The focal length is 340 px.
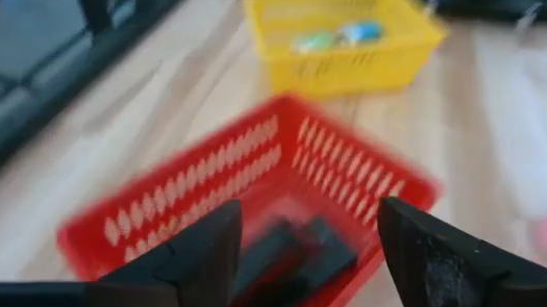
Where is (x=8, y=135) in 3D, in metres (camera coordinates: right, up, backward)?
(-0.202, 0.013, -0.261)

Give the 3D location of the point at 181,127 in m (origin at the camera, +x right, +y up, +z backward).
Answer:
(-0.075, 0.021, -0.281)

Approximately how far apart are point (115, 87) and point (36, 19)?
8.056 ft

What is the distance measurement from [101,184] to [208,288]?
20.2 centimetres

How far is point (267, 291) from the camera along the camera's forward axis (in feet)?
0.48

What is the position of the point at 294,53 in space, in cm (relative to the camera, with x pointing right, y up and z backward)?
(1.6, 7.6, -25.7)

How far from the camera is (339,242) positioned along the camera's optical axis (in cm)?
15.7

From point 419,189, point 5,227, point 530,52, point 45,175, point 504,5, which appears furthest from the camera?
point 504,5

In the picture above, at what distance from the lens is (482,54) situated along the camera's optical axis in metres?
0.35

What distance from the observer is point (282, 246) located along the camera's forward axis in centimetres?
15.2

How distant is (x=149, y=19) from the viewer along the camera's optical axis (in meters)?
0.38

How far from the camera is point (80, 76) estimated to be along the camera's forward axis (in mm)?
315

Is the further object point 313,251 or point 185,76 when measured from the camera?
point 185,76

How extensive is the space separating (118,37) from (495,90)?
1.238 feet

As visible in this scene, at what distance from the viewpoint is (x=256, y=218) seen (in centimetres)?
21.9

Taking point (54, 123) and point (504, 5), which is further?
point (504, 5)

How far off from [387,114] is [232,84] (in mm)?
143

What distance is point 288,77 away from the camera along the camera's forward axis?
0.27 meters

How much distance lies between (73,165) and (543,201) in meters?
0.34

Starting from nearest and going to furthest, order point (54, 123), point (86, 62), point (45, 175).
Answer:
point (45, 175)
point (54, 123)
point (86, 62)

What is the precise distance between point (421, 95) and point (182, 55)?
23.9 cm

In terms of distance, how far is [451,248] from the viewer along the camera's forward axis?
0.07 meters

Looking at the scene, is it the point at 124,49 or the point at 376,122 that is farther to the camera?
the point at 124,49
